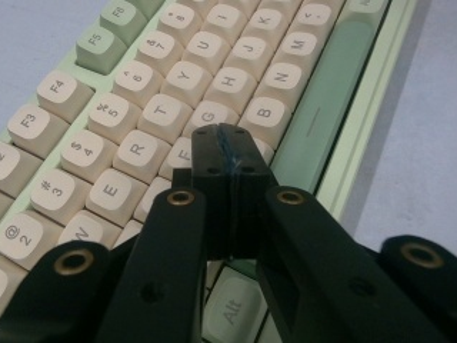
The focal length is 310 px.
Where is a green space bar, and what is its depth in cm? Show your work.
Position in the image: (303, 153)
Endpoints: (304, 95), (344, 111)
Size in pixels = √((344 - 304)² + (111 - 95)²) = 43 px
True size ≈ 1.6 cm
Distance from the camera = focal length × true size / size in pixels = 310 × 1.6 / 43 = 11.5 cm
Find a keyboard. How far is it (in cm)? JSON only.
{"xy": [273, 67], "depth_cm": 12.8}
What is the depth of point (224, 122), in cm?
12.0
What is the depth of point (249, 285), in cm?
9.4
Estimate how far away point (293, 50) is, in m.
0.13
